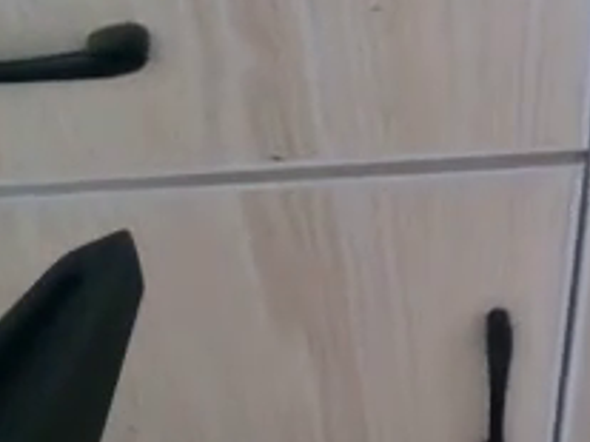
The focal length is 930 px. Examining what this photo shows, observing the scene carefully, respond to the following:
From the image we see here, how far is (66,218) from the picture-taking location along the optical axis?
0.408 meters

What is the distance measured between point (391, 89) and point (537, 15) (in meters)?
0.060

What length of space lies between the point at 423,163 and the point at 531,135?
0.045m

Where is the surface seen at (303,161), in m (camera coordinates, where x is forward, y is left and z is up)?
(0.381, -0.005, 0.024)

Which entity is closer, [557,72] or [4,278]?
[557,72]

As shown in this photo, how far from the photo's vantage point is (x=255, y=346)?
468 millimetres

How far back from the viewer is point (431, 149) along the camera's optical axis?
0.373 metres

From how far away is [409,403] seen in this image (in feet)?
1.641

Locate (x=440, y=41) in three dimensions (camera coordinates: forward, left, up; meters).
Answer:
(0.337, -0.054, 0.065)

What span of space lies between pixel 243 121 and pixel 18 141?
0.282 ft

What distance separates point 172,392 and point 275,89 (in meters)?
0.205

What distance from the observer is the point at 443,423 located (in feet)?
1.684

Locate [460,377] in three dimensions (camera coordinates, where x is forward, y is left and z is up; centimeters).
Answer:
(48.4, -8.9, -8.3)

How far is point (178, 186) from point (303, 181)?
0.166 ft

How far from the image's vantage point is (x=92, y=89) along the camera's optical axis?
361 mm

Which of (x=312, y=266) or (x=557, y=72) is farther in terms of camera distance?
(x=312, y=266)

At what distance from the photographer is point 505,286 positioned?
1.413 ft

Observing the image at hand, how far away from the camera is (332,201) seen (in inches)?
15.58

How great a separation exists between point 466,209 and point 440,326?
80mm

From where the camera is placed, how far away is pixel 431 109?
0.359 metres
